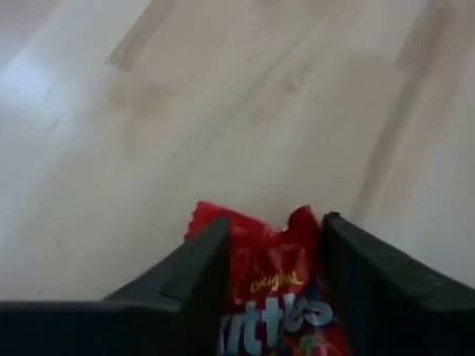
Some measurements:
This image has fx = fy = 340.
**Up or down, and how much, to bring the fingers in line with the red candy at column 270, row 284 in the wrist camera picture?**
down by 0.8 centimetres

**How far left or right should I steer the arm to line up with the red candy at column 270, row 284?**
left by 0.3 centimetres

